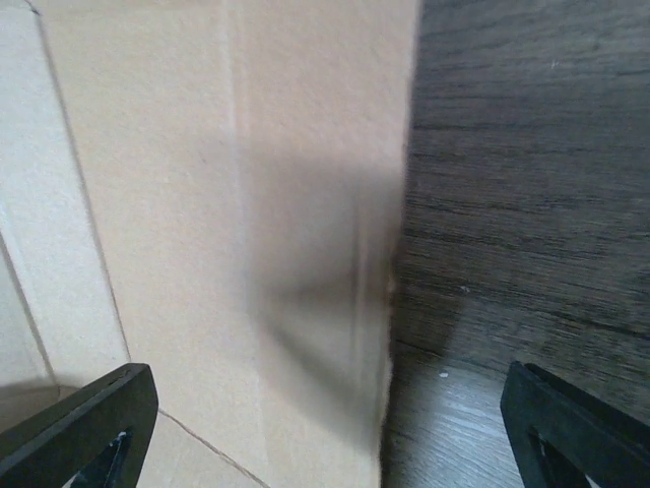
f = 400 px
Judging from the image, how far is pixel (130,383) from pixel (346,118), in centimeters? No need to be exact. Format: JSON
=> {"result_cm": 10}
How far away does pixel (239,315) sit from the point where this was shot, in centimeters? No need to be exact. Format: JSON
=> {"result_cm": 18}
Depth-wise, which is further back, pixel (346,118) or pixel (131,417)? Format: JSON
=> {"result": "pixel (346,118)"}
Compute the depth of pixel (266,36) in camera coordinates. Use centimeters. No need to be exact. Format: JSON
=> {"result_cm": 15}
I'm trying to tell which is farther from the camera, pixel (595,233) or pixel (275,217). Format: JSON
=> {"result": "pixel (275,217)"}
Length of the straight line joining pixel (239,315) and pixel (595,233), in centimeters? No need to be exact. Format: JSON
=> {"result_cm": 14}
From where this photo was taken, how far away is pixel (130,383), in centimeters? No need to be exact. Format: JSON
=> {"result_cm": 8}
